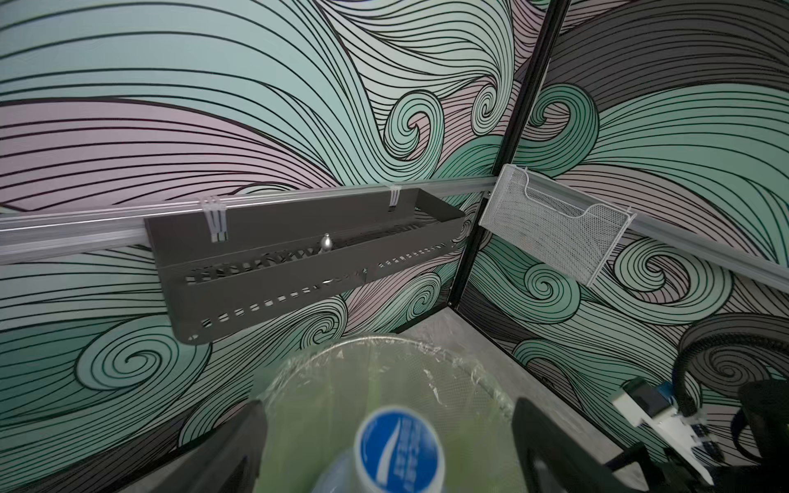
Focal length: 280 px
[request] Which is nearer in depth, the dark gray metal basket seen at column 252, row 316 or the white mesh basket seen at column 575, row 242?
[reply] dark gray metal basket
